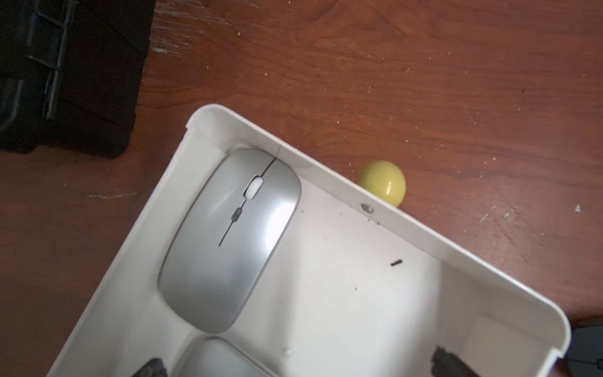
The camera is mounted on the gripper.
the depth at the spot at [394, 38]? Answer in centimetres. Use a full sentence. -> The z-distance from the camera to the spot at [394, 38] is 26.6 cm.
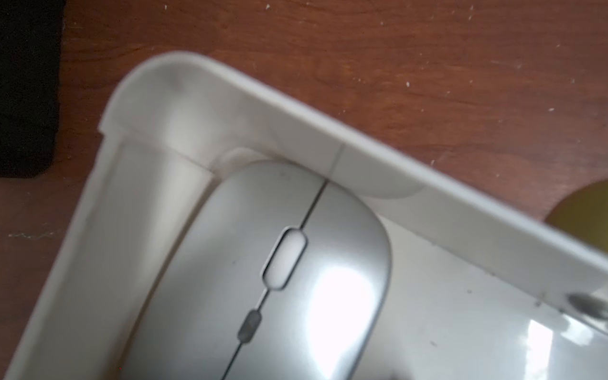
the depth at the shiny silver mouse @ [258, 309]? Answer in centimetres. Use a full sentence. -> The z-distance from the camera to the shiny silver mouse @ [258, 309] is 9.2 cm.
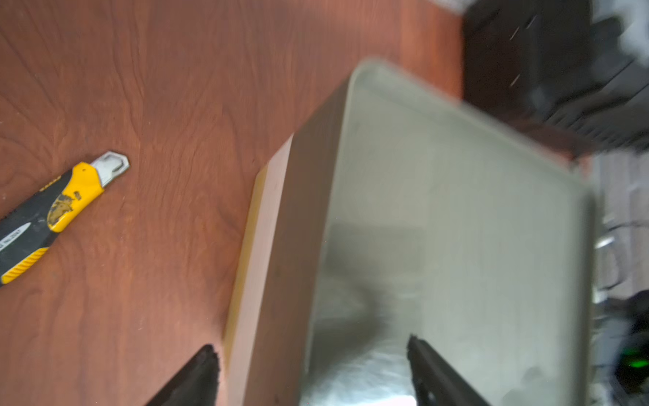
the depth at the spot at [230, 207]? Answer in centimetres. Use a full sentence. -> The z-distance from the camera to the spot at [230, 207] is 27.6 cm.
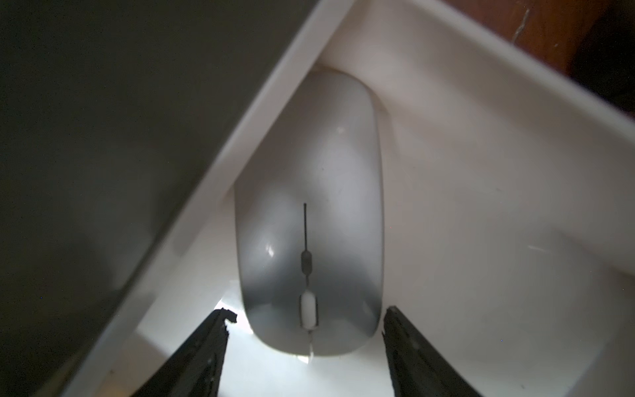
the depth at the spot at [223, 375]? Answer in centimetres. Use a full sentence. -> The z-distance from the camera to the spot at [223, 375] is 17.8 cm.
